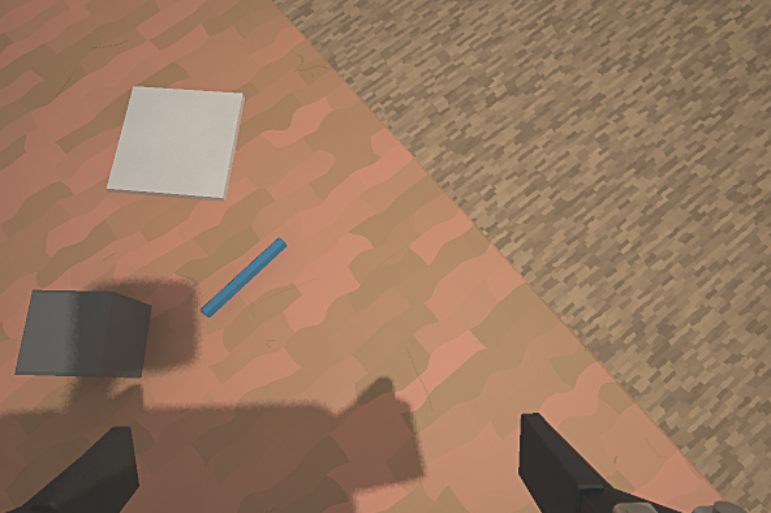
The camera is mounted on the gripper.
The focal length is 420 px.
The side offset from the fingertips to the driver bit works out to 4.7 cm left.
The side-to-side move that centers the gripper on the block located at [84, 335] is 10.4 cm left.
To center on the tile located at [177, 143], the arm must translate left.
Horizontally, the surface at [310, 162] is offset from the gripper to the left.
The side-to-side move that centers the gripper on the surface at [373, 378] is 1.6 cm right.
